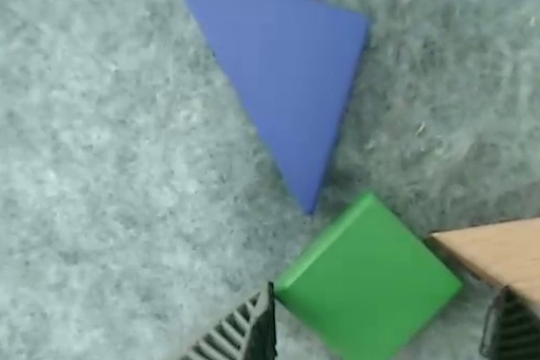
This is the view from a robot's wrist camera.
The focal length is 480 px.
Query: Verify: width of the green square > 1 centimeter?
A. Yes
B. No
Result: A. Yes
Query: Work out how far the green square is from the camera's viewpoint.
A. 12 centimeters
B. 25 centimeters
C. 6 centimeters
Result: A. 12 centimeters
Query: Work out how far the dark blue triangle seen at 287,48 is from the camera's viewpoint.
A. 11 centimeters
B. 3 centimeters
C. 6 centimeters
D. 19 centimeters
Result: A. 11 centimeters
